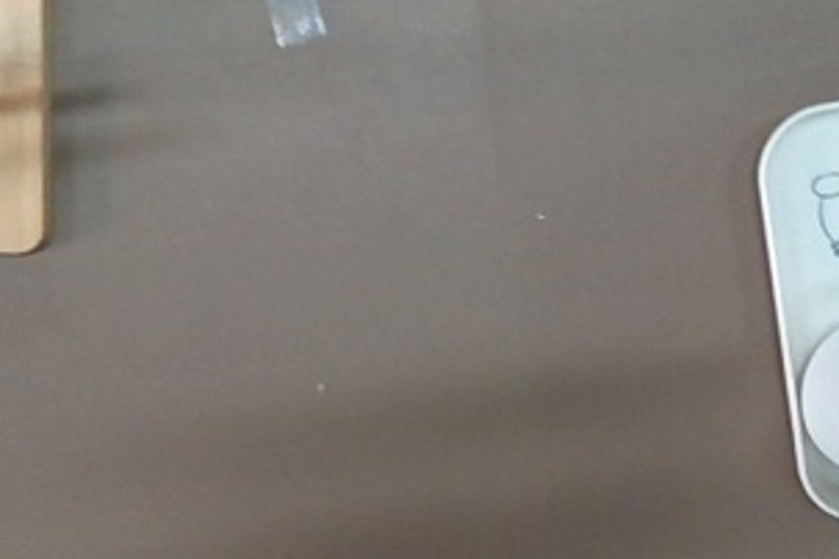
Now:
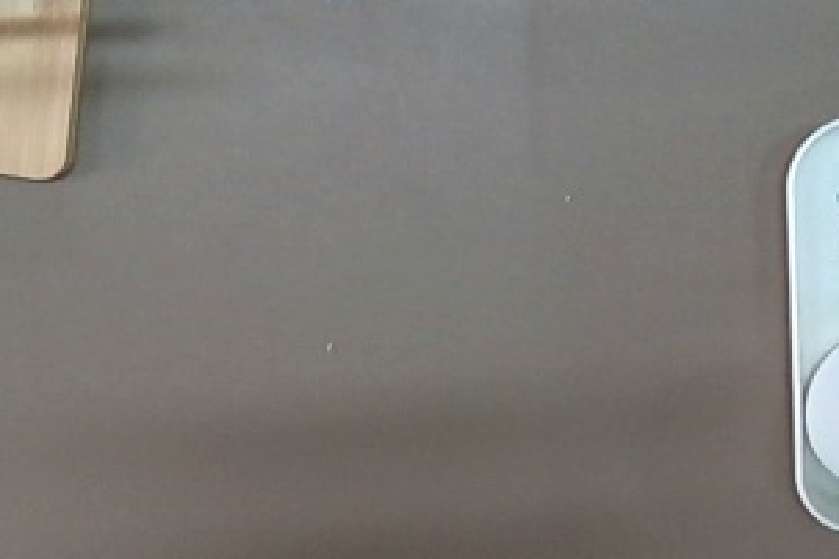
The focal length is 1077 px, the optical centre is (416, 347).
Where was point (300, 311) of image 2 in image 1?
[288, 355]
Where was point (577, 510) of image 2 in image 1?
[583, 525]
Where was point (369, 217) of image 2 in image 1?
[346, 256]
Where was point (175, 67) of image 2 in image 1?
[140, 129]
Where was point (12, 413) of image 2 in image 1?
[17, 484]
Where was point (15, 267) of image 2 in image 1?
[5, 340]
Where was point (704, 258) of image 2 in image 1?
[684, 262]
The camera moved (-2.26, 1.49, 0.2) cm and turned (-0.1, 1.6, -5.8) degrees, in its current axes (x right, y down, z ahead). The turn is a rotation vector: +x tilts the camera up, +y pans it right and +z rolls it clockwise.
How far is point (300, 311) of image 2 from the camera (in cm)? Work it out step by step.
Same point in image 1: (288, 355)
Lens distortion: small
With the camera's turn undone = (288, 355) rotated by (0.1, -1.6, 5.8) degrees = (257, 339)
Shift in x = 257 - 300 = -43 px
Pixels from centre = 257 - 416 = -159 px
Depth = (focal length * move right - pixels from centre * move ahead) / shift = (1077 * (-2.26) - (-159) * 0.2) / (-43) = (-2434.02 - (-31.8)) / (-43) = -2402.22 / (-43) = 55.9 cm
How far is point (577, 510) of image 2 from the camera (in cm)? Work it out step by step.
Same point in image 1: (583, 525)
Lens distortion: small
With the camera's turn undone = (583, 525) rotated by (0.1, -1.6, 5.8) degrees = (534, 537)
Shift in x = 534 - 577 = -43 px
Pixels from centre = 534 - 416 = 118 px
Depth = (focal length * move right - pixels from centre * move ahead) / shift = (1077 * (-2.26) - 118 * 0.2) / (-43) = (-2434.02 - 23.6) / (-43) = -2457.62 / (-43) = 57.2 cm
